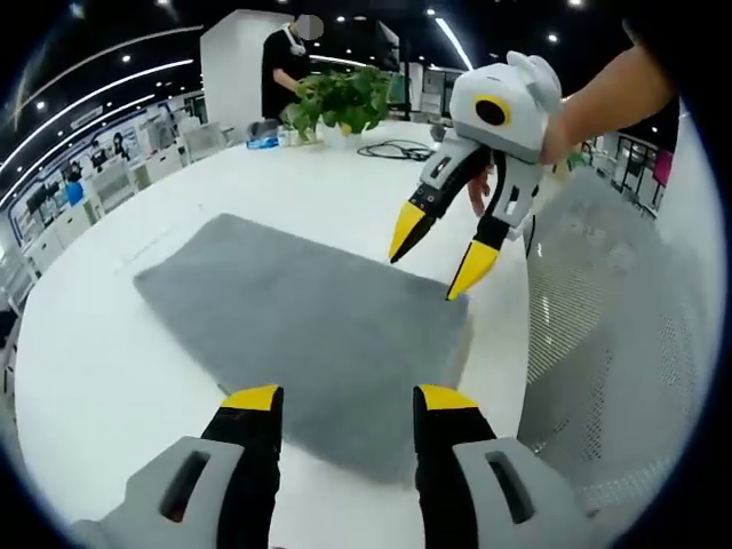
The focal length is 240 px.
the spot at (x=539, y=143) depth estimate (millimeters) = 115
the spot at (x=317, y=198) depth estimate (millimeters) = 418
the spot at (x=506, y=368) depth estimate (millimeters) = 175
the spot at (x=328, y=466) depth estimate (millimeters) = 123
